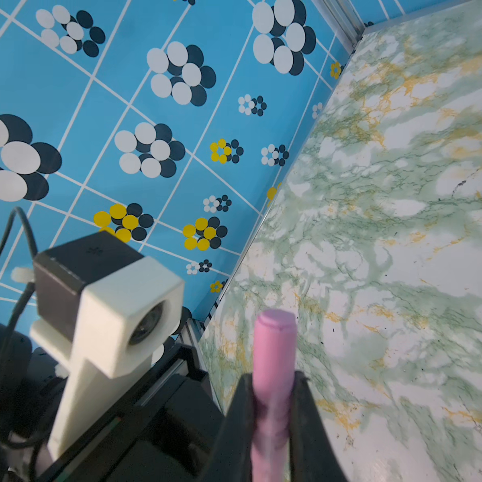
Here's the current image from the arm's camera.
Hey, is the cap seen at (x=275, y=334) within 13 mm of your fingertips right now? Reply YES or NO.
NO

